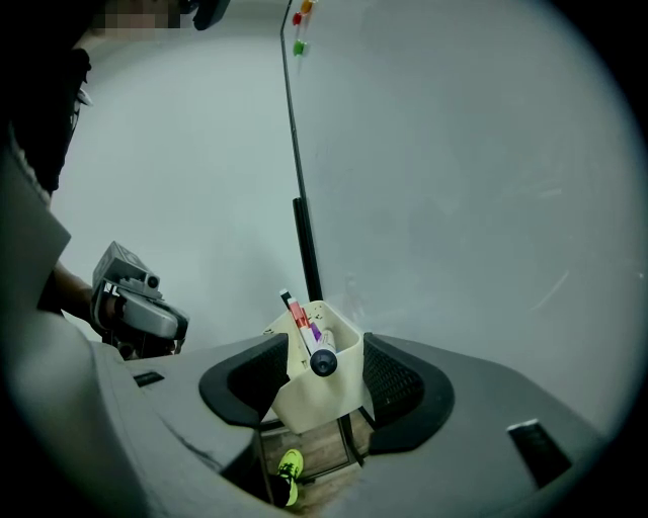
please estimate depth for point [361, 311]
=> 132 millimetres
Camera distance of the black cap @ [322, 363]?
=> 82 millimetres
closer one? the holder @ [316, 390] / point [326, 294]
=> The holder @ [316, 390]
camera distance: point [267, 181] less than point [318, 329]? Yes or no?
=> No
Tell me if point [317, 276] is nearer to the camera than 500 millimetres. Yes or no?
=> Yes
Please report the distance between the lens and point [441, 318].
=> 60 millimetres
